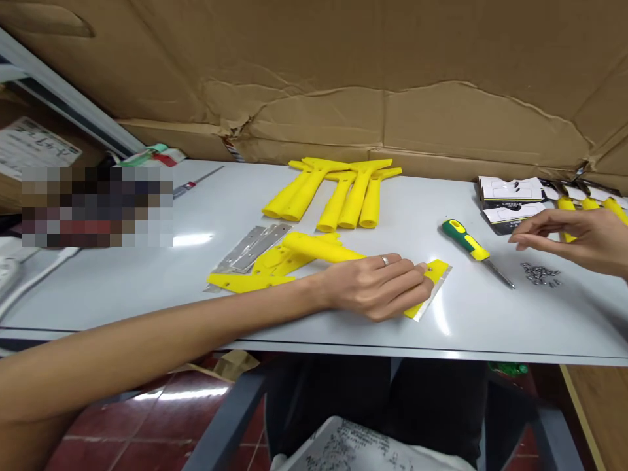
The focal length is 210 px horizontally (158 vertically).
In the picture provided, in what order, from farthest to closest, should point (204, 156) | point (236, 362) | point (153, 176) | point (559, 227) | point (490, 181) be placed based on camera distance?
point (236, 362), point (204, 156), point (153, 176), point (490, 181), point (559, 227)

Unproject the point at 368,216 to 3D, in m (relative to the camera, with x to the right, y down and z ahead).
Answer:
(0.080, -0.039, 0.315)

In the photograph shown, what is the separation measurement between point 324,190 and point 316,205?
1.73 inches

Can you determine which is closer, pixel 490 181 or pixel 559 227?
pixel 559 227

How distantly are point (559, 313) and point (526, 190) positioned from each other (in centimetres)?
26.8

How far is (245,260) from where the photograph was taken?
1.119ft

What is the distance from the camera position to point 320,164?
16.48 inches

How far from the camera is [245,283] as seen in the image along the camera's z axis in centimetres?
31.8

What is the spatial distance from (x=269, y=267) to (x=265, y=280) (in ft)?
0.074

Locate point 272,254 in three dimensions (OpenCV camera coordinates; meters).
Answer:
(-0.049, 0.033, 0.332)

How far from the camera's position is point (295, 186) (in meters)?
0.389

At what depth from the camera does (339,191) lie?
0.365 meters

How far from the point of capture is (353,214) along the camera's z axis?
32.3 centimetres

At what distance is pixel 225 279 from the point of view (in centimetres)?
32.6

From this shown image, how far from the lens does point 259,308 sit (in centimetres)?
24.2

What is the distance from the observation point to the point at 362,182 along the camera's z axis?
1.165ft

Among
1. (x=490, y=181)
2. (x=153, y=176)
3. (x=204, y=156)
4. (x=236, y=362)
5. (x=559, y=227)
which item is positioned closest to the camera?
(x=559, y=227)

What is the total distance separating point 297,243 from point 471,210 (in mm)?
287

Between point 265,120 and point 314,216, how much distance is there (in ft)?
0.792

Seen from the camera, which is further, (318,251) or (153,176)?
(153,176)

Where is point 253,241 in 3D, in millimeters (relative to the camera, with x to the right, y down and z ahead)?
(-76, 11, 359)

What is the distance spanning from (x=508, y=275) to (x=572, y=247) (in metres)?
0.104

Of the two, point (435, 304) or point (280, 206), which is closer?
point (435, 304)
